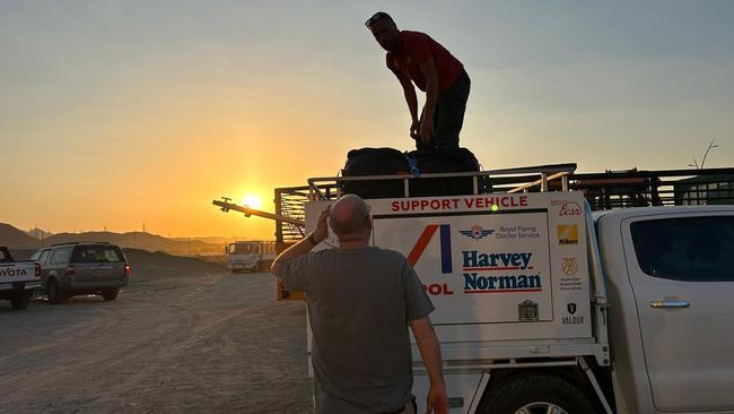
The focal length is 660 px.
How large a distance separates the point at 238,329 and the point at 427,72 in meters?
10.0

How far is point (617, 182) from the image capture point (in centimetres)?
693

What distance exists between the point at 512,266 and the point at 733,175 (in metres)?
5.57

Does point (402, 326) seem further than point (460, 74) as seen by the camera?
No

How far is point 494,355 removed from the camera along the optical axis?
433cm

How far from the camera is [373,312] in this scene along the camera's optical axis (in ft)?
10.2

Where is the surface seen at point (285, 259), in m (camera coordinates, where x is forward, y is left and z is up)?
(3.47, 0.43, -0.27)

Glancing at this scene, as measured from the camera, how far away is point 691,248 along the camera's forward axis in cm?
464

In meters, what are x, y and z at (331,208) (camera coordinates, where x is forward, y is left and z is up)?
(3.23, 0.17, -0.01)

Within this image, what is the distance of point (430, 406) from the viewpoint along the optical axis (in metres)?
3.14

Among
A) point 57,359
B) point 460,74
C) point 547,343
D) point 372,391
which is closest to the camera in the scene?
point 372,391

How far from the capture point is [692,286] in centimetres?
446

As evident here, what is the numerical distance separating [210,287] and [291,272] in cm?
2718

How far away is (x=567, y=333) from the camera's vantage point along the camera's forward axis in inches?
172

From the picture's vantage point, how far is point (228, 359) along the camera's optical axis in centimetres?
1031

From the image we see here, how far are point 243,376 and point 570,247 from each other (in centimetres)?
579

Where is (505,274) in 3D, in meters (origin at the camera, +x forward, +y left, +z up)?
(4.38, -0.91, -0.44)

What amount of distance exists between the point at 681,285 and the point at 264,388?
5.21 meters

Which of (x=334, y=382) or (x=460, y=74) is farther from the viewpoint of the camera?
(x=460, y=74)

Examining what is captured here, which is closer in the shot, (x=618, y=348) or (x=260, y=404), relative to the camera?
(x=618, y=348)

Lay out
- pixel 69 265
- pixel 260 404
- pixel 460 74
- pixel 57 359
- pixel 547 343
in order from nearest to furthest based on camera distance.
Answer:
pixel 547 343 < pixel 460 74 < pixel 260 404 < pixel 57 359 < pixel 69 265

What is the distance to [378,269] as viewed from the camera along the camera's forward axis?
10.3ft

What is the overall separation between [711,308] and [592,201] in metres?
2.70
